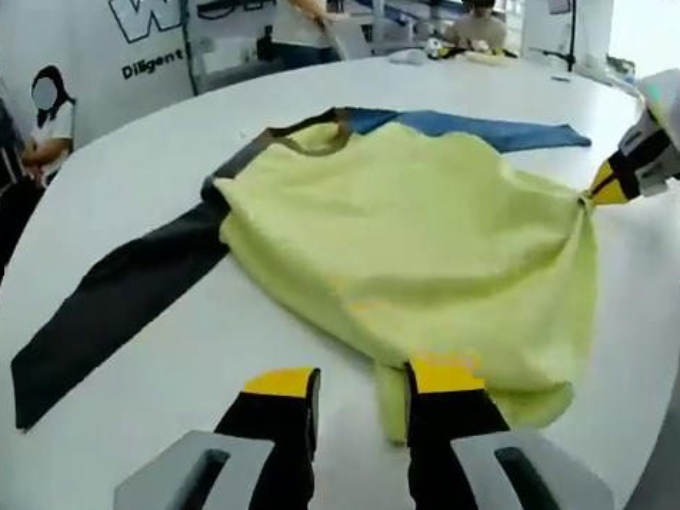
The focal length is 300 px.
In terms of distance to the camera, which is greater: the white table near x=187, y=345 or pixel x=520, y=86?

pixel x=520, y=86

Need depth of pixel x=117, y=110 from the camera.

1.727 m

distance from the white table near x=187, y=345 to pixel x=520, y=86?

0.964 m

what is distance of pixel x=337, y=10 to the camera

2.221 m

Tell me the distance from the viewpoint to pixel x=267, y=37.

1.716 m

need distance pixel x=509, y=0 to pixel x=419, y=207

4.736 m

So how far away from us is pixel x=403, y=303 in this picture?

0.171 m

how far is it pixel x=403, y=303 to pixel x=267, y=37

2.269 m

